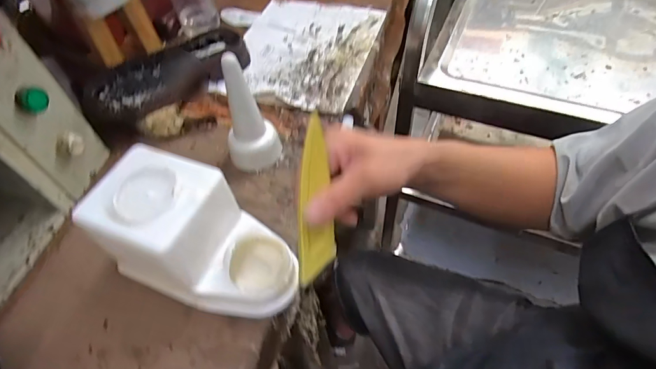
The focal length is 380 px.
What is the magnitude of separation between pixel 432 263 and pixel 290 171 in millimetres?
598

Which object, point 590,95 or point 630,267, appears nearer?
point 630,267

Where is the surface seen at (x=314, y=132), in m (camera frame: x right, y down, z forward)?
(-0.010, -0.040, 0.292)

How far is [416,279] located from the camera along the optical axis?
1.929ft

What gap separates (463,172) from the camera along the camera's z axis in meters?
0.36

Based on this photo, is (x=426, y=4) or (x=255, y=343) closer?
(x=255, y=343)

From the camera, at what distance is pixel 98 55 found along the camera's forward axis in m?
0.56

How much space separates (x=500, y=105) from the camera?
0.54 metres

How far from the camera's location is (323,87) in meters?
0.60

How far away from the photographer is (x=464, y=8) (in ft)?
2.10

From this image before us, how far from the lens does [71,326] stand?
409mm

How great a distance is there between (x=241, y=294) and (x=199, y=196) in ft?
0.35

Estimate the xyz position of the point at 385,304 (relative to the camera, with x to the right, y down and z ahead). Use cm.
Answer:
(8.8, 18.4, 58.9)

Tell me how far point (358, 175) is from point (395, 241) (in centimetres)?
73.5

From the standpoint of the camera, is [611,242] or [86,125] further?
[86,125]

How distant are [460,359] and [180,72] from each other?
582mm

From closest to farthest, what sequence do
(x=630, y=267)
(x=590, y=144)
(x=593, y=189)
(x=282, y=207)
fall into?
1. (x=630, y=267)
2. (x=593, y=189)
3. (x=590, y=144)
4. (x=282, y=207)

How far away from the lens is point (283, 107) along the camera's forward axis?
23.24 inches

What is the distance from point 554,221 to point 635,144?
113 millimetres

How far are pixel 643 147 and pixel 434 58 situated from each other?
347 millimetres

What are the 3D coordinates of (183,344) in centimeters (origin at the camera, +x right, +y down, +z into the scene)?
(-14.8, 16.3, 39.1)

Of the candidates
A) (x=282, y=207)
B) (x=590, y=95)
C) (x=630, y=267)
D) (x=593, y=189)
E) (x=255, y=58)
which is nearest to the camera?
(x=630, y=267)

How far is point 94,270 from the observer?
0.45 m
